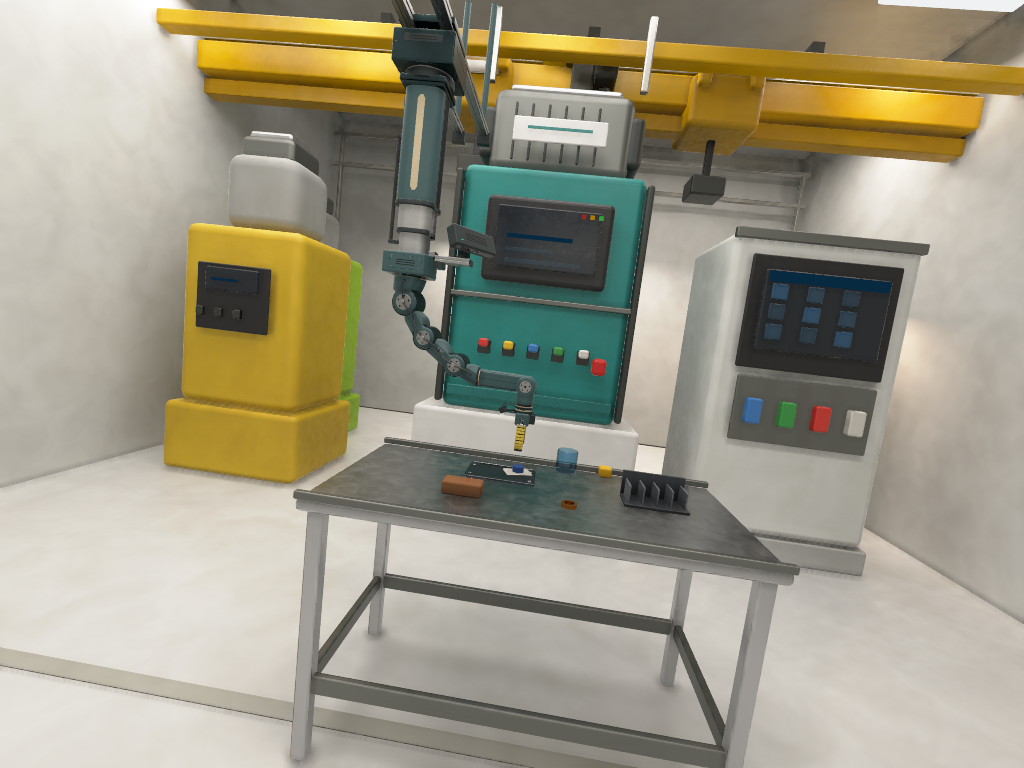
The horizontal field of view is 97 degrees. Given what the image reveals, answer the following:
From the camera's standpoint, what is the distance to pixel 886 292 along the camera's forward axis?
289.0 centimetres

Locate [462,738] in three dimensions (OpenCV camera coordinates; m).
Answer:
(-0.168, 1.205, 1.546)

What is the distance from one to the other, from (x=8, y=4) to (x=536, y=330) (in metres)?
3.718

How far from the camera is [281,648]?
1863 mm

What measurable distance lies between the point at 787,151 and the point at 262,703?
7.596 meters

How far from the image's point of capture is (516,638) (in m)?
2.097

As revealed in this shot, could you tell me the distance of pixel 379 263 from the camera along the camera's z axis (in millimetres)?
6853

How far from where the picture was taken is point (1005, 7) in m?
3.116

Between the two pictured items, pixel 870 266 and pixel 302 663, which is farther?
pixel 870 266

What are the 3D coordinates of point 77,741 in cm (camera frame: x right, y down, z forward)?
(-132.5, 109.0, 138.7)

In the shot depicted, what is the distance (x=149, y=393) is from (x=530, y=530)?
4.249 meters

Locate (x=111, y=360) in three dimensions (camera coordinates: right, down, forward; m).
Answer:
(-3.167, -0.186, 3.598)

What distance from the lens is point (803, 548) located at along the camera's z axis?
10.415 feet

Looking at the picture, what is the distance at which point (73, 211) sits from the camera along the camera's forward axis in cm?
318.3

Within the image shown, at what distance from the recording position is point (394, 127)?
21.776 ft

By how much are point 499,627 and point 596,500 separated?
3.347ft

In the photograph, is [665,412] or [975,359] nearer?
[975,359]

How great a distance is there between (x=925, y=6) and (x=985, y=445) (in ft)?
10.165

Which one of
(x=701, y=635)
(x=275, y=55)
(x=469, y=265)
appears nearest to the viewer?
(x=469, y=265)

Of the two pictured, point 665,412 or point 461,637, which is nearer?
point 461,637

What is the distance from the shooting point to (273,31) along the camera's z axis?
3.532 meters

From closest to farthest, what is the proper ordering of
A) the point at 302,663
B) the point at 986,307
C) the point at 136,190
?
the point at 302,663
the point at 986,307
the point at 136,190

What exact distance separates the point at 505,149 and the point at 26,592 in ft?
11.994
